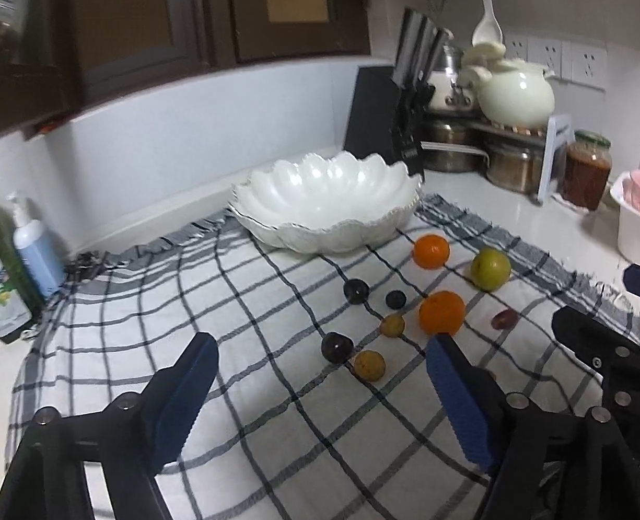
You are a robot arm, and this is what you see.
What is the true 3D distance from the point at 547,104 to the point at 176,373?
~64 centimetres
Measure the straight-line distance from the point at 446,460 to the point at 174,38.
Approximately 78 centimetres.
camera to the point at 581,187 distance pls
The camera is 45 centimetres from the point at 581,187.
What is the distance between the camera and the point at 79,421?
The point at 79,421 sits about 6 centimetres away.
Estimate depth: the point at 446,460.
It's 19 centimetres away.
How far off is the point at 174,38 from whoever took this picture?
About 49 centimetres from the camera.
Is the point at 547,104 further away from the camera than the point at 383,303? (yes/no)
Yes.
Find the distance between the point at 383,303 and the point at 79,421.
Close to 31 centimetres.
